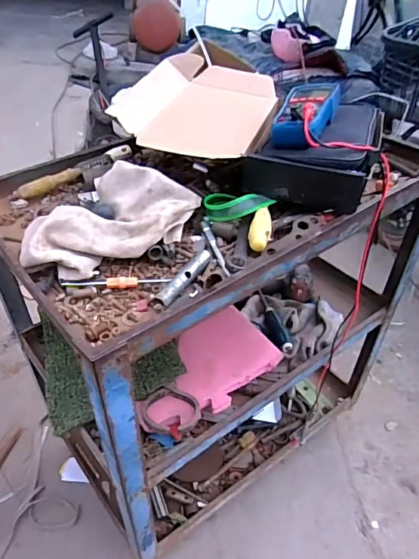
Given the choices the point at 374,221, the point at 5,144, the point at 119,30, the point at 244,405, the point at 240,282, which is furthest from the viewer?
the point at 119,30

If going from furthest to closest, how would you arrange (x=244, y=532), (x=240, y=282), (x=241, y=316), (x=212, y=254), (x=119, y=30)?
(x=119, y=30)
(x=244, y=532)
(x=241, y=316)
(x=212, y=254)
(x=240, y=282)

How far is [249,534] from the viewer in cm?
96.2

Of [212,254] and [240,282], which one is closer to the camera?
[240,282]

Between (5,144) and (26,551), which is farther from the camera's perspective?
(5,144)

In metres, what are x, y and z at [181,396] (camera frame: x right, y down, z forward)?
(-0.045, 0.188, 0.714)

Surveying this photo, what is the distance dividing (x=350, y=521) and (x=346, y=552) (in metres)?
0.073

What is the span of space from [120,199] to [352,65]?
1.863m

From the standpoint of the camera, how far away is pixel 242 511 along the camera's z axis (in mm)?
1008

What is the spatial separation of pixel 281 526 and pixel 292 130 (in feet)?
2.724

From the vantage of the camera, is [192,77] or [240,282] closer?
[240,282]

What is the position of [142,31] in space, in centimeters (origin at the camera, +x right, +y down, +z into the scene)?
(-30.5, -110.4, 213.0)

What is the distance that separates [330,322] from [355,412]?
46.8 cm

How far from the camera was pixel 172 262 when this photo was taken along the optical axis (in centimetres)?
58.8

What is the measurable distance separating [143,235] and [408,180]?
405mm

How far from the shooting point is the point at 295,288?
0.932m

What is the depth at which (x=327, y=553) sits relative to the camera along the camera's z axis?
929 millimetres

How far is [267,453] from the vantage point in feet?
3.295

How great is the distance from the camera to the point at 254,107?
0.729m

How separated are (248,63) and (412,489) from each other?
171.6cm

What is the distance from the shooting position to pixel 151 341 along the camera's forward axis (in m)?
0.471

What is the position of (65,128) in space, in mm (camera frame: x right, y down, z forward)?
(-606, -629, 1939)

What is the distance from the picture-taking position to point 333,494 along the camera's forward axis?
3.408ft
